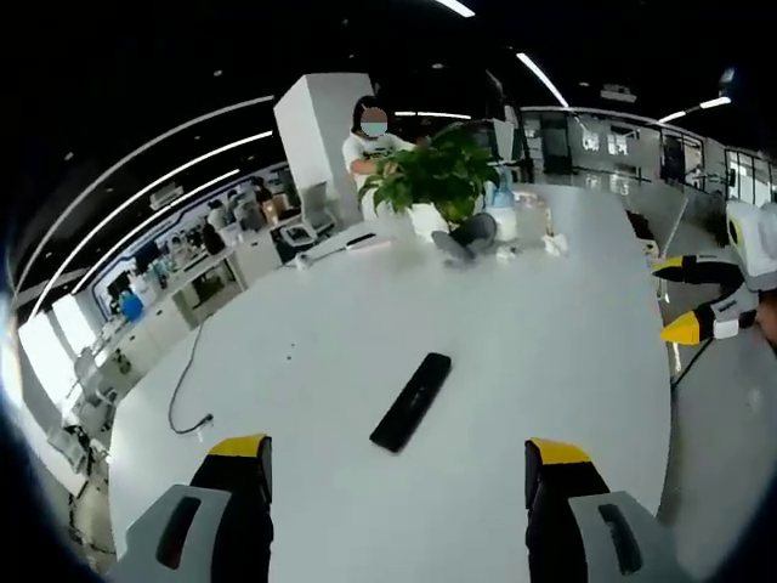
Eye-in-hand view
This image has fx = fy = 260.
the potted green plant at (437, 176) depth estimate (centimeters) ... 54.0
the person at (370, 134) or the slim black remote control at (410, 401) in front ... slim black remote control
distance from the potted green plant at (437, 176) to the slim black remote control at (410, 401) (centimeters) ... 49.7
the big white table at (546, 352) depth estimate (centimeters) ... 31.5
